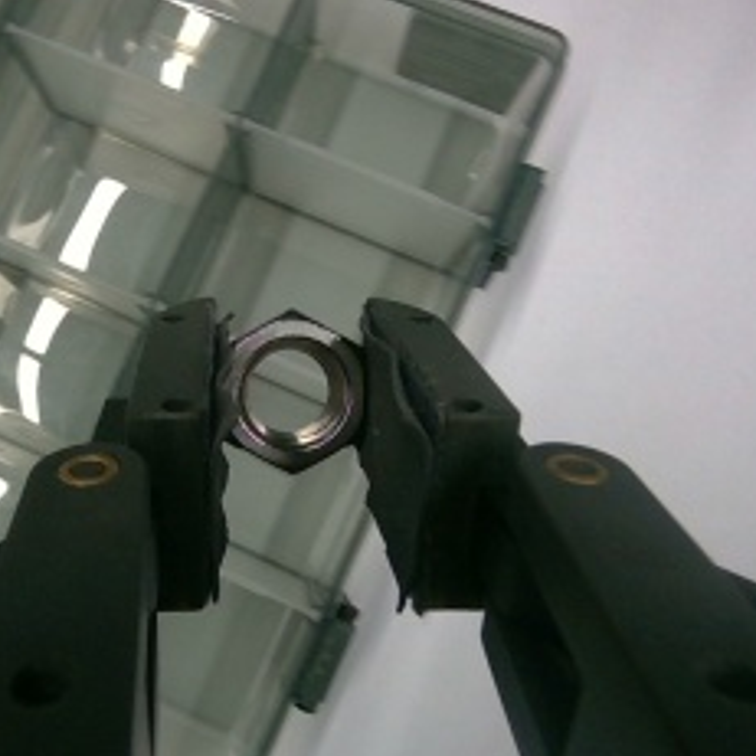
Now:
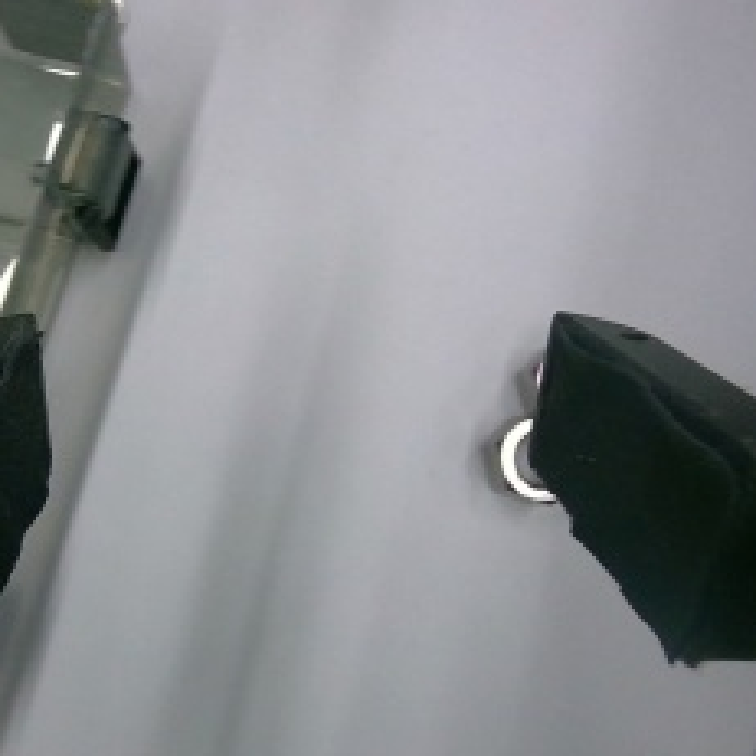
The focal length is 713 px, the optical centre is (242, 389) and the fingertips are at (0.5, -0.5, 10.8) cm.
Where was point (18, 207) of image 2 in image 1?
[433, 250]
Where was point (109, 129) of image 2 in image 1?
[535, 182]
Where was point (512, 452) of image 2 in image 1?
out of view
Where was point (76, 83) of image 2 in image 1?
[505, 133]
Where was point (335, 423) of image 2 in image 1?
[675, 483]
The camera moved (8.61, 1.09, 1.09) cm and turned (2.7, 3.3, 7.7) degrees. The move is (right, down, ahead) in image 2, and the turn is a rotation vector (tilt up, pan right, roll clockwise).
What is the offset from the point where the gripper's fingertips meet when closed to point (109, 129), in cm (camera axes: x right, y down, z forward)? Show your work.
Same point in image 1: (535, 182)
Lens distortion: small
Corrected for the turn = (535, 182) rotated by (-2.7, -3.3, -7.7) degrees = (458, 188)
Disparity in x = 458 - 109 = 349 px
Pixels from centre = 458 - 242 = 216 px
Depth = (focal length * move right - pixels from centre * move ahead) / disparity = (713 * 8.61 - 216 * 1.09) / 349 = (6138.93 - 235.44) / 349 = 5903.49 / 349 = 16.9 cm
Right of the camera = (x - centre x) * depth / focal length = (109 - 242) * 16.9 / 713 = -3.2 cm
Down from the camera = (y - centre y) * depth / focal length = (129 - 389) * 16.9 / 713 = -6.2 cm
From the fingertips = (right, down, depth) - fingertips = (-3.2, -6.2, 16.9) - (0.5, -0.5, 10.8) = (-3.7, -5.7, 6.1) cm
Between the fingers? no
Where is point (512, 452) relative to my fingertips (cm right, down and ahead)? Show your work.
Same point in image 1: out of view, so can't triangulate
Estimated depth ~ 18.4 cm
Right of the camera = (x - centre x) * depth / focal length = (512 - 242) * 18.4 / 713 = 7.0 cm
Down from the camera = (y - centre y) * depth / focal length = (452 - 389) * 18.4 / 713 = 1.6 cm
From the fingertips = (right, down, depth) - fingertips = (7.0, 1.6, 18.4) - (0.5, -0.5, 10.8) = (6.5, 2.1, 7.6) cm
Between the fingers? no
